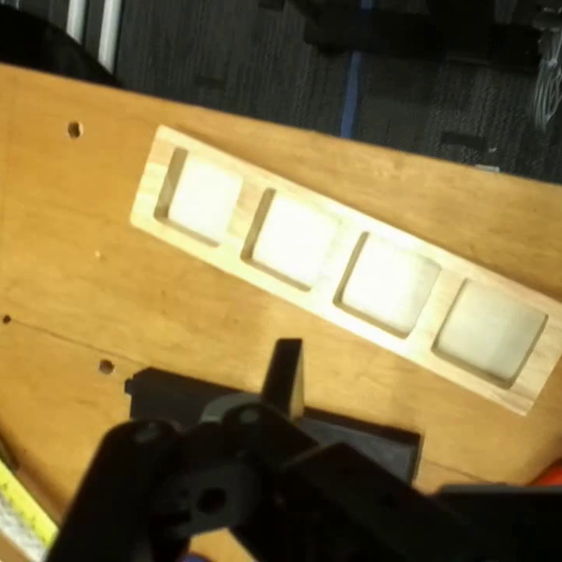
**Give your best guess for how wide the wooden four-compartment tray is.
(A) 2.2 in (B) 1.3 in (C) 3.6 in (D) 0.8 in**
A

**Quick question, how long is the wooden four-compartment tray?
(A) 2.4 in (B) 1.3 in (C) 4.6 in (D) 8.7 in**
D

